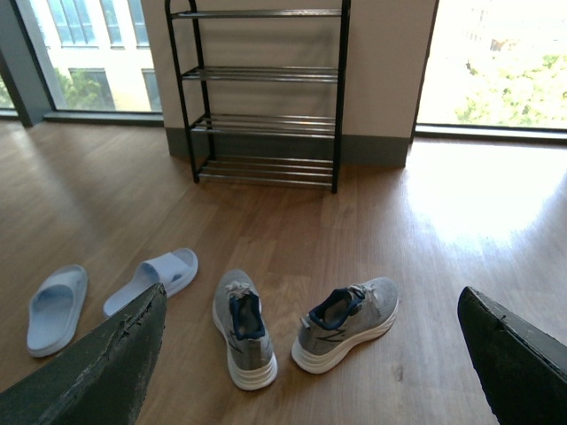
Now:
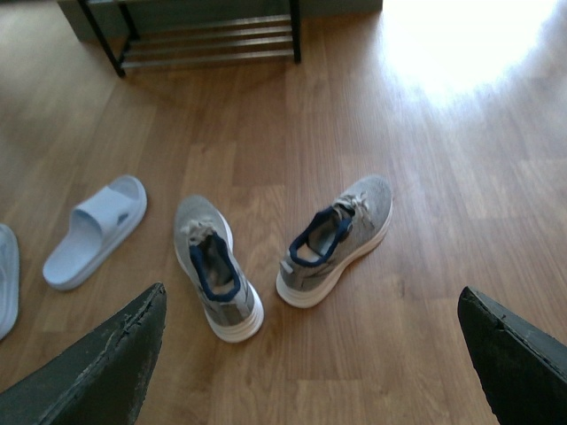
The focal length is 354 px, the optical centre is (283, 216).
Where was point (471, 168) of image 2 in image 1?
hidden
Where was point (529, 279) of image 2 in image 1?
out of view
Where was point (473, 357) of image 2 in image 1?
on the gripper
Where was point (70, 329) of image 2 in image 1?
hidden
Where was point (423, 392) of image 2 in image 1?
out of view
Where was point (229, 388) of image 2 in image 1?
out of view
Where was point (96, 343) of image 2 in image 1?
on the gripper
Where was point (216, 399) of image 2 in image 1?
out of view
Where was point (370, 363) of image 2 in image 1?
out of view
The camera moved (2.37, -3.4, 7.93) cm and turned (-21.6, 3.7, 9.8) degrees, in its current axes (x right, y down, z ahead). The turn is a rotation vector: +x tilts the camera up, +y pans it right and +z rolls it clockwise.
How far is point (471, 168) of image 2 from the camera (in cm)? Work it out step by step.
Same point in image 1: hidden, so can't triangulate
Depth ~ 68.4 cm
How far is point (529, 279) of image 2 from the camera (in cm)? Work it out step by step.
Same point in image 1: out of view, so can't triangulate
Depth ~ 55.3 cm
